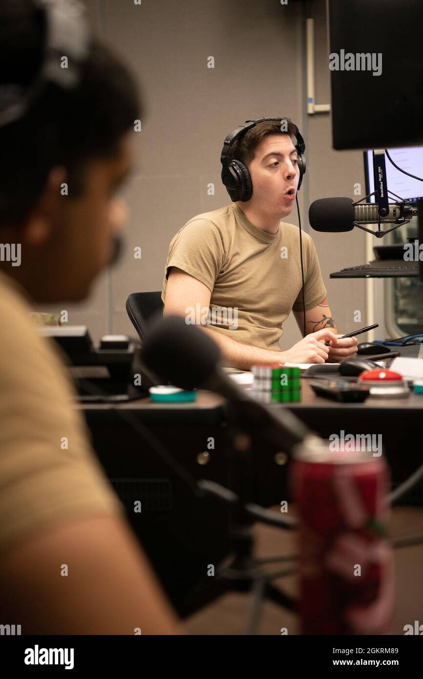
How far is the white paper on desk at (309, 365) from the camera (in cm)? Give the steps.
Edge pixels: (284, 365), (339, 365)
Real span across the line of sight ≈ 12.5 cm
Apparent span = 339 - 284 = 55 px
Focal length ≈ 670 px
Depth = focal length * real span / apparent span = 670 * 12.5 / 55 = 152.3 cm
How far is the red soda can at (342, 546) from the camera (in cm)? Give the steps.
Edge pixels: (313, 435), (317, 634)
Real span across the line of sight ≈ 13.0 cm
Apparent span = sqrt((317 - 313)^2 + (634 - 435)^2) = 199 px
Depth = focal length * real span / apparent span = 670 * 13.0 / 199 = 43.8 cm
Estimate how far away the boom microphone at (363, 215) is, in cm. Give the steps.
Edge pixels: (308, 214), (416, 214)
Real span across the line of sight ≈ 28.0 cm
Apparent span = 416 - 308 = 108 px
Depth = focal length * real span / apparent span = 670 * 28.0 / 108 = 173.7 cm
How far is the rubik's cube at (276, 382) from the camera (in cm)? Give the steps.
Edge pixels: (252, 385), (301, 385)
Real span across the line of sight ≈ 7.6 cm
Apparent span = 301 - 252 = 49 px
Depth = focal length * real span / apparent span = 670 * 7.6 / 49 = 103.9 cm
